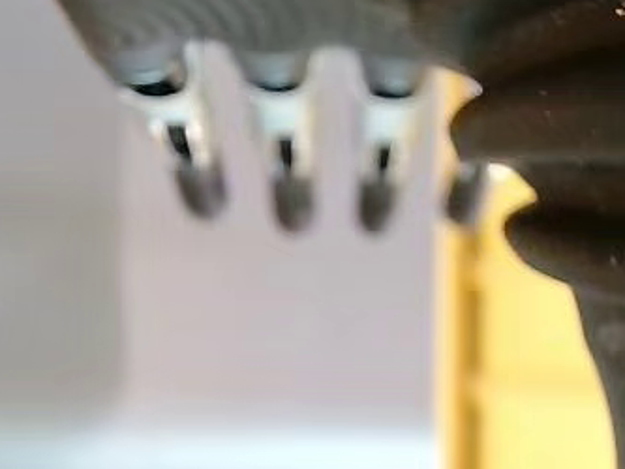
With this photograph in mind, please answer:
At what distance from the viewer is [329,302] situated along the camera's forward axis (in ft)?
2.35

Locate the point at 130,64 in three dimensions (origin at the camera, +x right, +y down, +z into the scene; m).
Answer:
(-0.033, -0.030, 0.111)

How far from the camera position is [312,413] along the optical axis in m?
0.68

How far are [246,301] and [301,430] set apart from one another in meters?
0.17

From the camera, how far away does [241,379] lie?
664mm

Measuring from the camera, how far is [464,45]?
0.226ft

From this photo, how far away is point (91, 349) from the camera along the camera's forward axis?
24.40 inches

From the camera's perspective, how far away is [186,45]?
112mm

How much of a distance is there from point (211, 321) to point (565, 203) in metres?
0.63

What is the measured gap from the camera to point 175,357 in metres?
0.65

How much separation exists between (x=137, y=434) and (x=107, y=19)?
1.987ft

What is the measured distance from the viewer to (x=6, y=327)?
23.61 inches

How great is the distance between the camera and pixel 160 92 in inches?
5.16

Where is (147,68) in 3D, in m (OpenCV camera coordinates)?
(-0.031, -0.030, 0.114)

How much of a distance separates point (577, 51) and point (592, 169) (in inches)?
0.41

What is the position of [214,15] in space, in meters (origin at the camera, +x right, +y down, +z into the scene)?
(-0.015, -0.033, 0.096)

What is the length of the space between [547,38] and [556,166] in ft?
0.04

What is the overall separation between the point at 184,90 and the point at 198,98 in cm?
1.0
